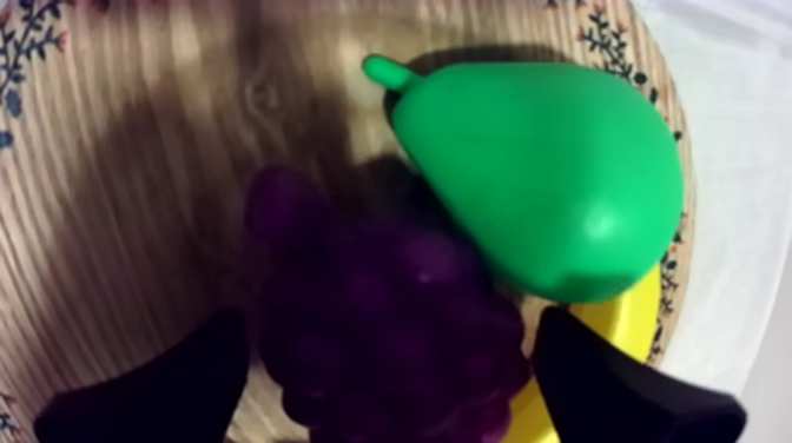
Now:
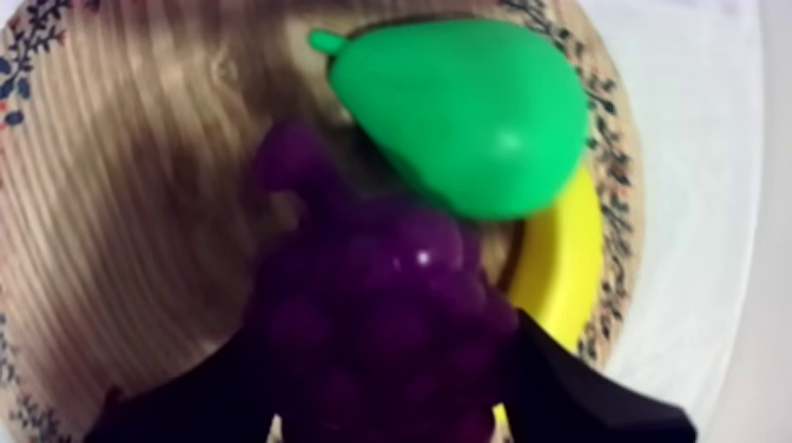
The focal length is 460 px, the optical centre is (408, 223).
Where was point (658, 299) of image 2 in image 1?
[695, 354]
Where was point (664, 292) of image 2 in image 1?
[702, 347]
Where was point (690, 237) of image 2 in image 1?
[734, 291]
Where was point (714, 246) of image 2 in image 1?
[754, 300]
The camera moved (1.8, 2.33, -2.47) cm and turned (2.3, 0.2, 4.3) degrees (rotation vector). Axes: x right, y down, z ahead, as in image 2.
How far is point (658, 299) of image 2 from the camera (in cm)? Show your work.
Match in image 1: (695, 354)
Lens distortion: too large to triangulate
Depth ≈ 22.0 cm
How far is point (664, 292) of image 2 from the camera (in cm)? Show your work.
Match in image 1: (702, 347)
Lens distortion: too large to triangulate
Depth ≈ 22.0 cm
